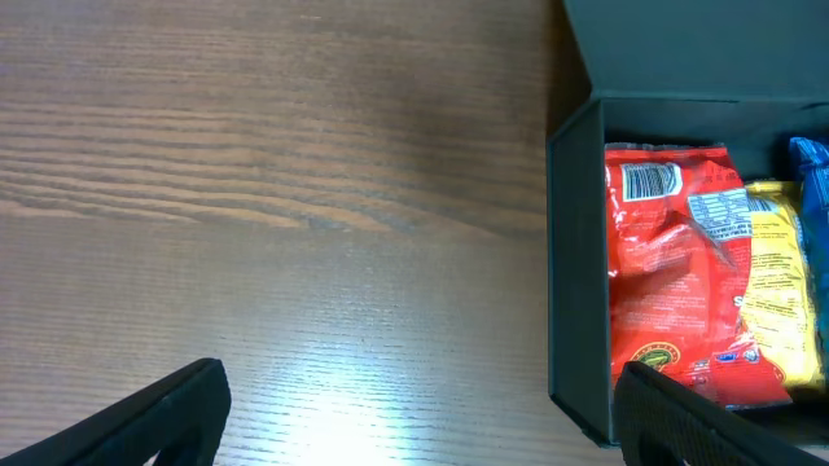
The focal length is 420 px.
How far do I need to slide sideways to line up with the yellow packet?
21.4 cm to the right

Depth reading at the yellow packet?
about 24.6 cm

